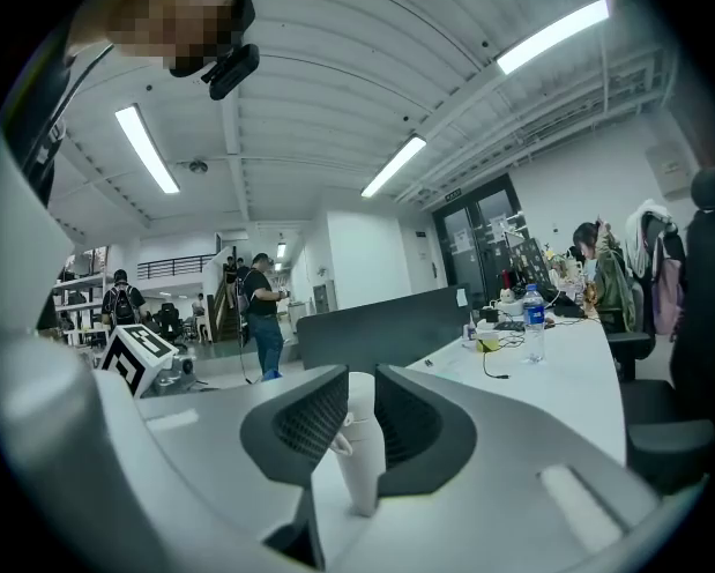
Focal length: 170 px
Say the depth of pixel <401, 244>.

About 321 centimeters from the camera.

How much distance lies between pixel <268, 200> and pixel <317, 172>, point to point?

It's about 109 centimeters.

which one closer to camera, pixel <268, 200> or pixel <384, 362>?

Pixel <384, 362> is closer.

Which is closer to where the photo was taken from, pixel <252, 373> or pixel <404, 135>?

The nearer one is pixel <404, 135>.

